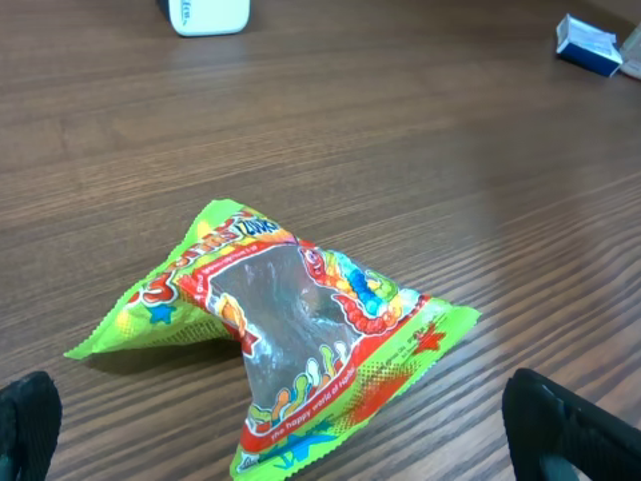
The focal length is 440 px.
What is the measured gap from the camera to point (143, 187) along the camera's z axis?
294 mm

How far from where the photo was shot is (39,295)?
0.224m

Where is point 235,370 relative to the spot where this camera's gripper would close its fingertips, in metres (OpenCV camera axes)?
(-0.036, 0.035, 0.131)

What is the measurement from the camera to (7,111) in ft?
1.027

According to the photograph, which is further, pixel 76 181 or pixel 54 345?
pixel 76 181

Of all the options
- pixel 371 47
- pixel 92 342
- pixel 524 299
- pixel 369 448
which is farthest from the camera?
pixel 371 47

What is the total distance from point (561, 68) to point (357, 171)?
0.421m

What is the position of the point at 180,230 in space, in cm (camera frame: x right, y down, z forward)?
(-9.2, -0.7, 27.7)

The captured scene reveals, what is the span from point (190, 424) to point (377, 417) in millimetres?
96

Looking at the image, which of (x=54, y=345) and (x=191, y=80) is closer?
(x=54, y=345)

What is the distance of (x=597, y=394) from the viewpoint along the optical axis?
0.273 m

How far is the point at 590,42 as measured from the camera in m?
0.625

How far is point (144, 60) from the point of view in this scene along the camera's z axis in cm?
39.9

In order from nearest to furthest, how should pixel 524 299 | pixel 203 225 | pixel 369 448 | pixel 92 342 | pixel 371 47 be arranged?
pixel 92 342
pixel 369 448
pixel 203 225
pixel 524 299
pixel 371 47

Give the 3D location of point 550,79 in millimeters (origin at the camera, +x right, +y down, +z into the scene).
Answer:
(292, -205, 575)

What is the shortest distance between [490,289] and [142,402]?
0.233 metres

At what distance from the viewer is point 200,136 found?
1.126ft

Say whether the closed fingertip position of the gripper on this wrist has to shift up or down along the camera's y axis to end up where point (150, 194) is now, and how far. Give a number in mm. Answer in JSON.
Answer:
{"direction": "up", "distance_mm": 66}

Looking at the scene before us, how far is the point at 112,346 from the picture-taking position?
189 millimetres

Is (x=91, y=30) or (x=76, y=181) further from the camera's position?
(x=91, y=30)

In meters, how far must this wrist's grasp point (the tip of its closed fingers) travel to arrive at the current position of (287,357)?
0.081

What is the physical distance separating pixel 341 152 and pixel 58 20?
0.321 m

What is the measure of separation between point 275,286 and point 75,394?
0.366 feet

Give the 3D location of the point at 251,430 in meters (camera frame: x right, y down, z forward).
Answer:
(-0.026, 0.072, 0.161)

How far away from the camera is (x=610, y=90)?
593 millimetres

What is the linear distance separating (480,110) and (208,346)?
1.279 ft

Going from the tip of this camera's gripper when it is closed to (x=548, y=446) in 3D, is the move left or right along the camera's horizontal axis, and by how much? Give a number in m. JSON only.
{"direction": "right", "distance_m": 0.050}
